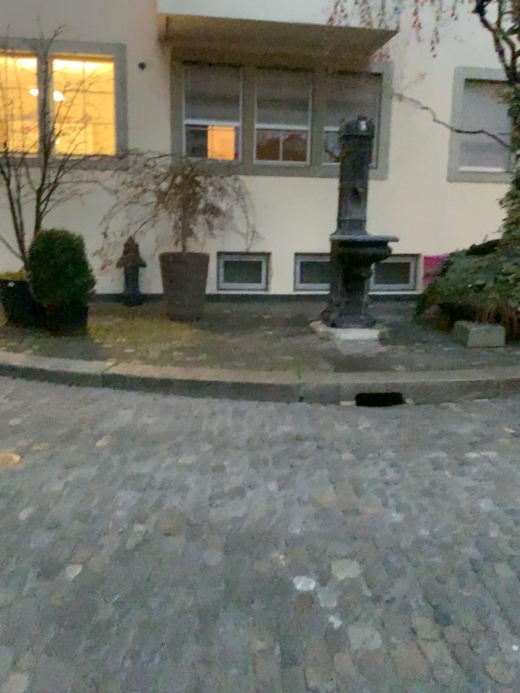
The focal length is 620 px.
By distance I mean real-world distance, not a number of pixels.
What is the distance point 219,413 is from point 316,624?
234cm

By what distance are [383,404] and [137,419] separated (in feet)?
6.10

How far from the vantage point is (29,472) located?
3082mm

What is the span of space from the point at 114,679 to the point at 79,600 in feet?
1.32

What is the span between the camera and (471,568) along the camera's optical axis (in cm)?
236

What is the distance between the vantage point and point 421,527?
2661 millimetres

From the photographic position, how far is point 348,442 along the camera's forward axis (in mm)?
3761

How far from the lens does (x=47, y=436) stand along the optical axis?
3.59 metres

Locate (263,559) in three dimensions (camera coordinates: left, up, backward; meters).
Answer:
(-0.01, -0.81, -2.37)

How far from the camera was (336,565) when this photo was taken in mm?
2343

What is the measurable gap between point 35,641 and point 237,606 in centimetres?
63

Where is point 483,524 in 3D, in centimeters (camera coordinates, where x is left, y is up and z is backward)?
(-97, -78, -271)

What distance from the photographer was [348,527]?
2638 mm

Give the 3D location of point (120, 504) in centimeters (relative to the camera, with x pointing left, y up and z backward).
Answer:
(62, -70, -278)

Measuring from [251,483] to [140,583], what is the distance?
980mm

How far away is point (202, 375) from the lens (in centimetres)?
495

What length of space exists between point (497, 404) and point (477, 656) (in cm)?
313

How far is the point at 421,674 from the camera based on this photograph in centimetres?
179
